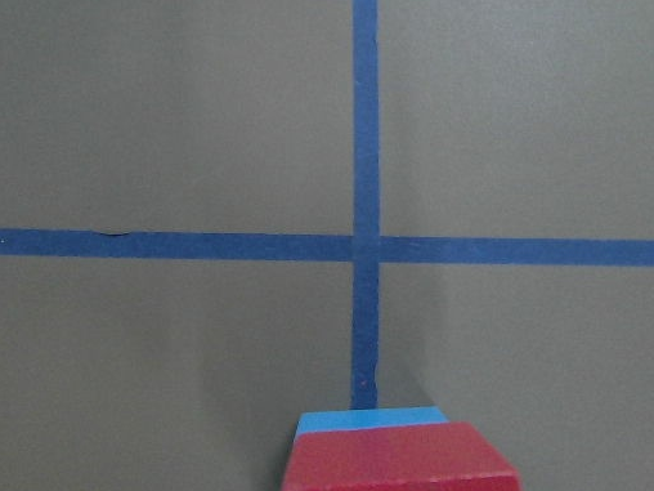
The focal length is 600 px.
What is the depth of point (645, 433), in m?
0.218
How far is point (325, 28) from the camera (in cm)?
23.8
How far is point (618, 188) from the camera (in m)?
0.231
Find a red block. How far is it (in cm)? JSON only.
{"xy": [443, 458], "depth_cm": 14.3}
